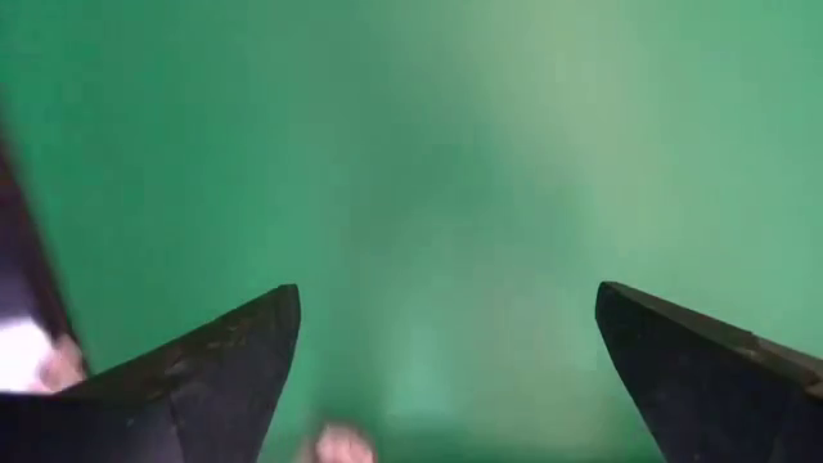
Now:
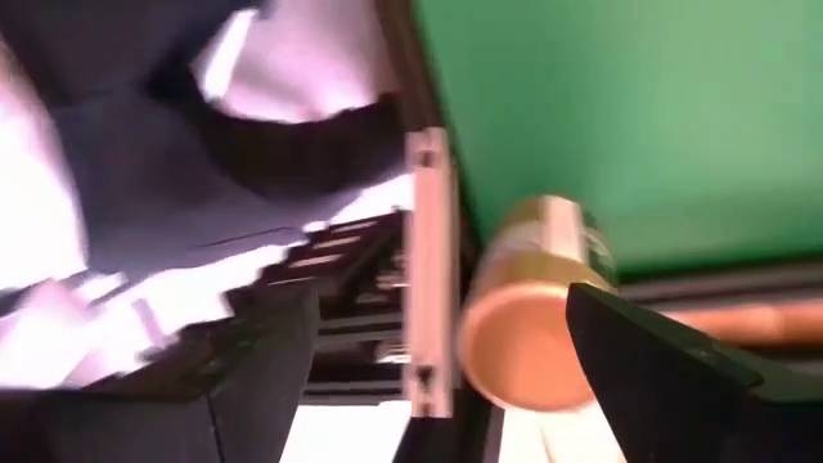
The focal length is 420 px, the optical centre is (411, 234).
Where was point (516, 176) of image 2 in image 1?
hidden
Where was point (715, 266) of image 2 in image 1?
out of view
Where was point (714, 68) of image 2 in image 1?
hidden
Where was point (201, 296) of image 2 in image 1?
out of view
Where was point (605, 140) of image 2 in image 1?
hidden
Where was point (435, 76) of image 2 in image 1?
[72, 310]
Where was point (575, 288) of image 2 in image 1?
on the gripper
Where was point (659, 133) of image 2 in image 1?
hidden
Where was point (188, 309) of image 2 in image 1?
out of view
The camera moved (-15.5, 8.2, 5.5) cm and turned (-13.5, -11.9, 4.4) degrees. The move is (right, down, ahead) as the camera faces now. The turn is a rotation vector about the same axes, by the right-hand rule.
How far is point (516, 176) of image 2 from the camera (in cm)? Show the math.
In image 1: hidden, so can't triangulate
Depth by eye ≈ 23.5 cm
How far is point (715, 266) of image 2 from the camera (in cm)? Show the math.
In image 1: out of view, so can't triangulate
Depth by eye ≈ 21.8 cm
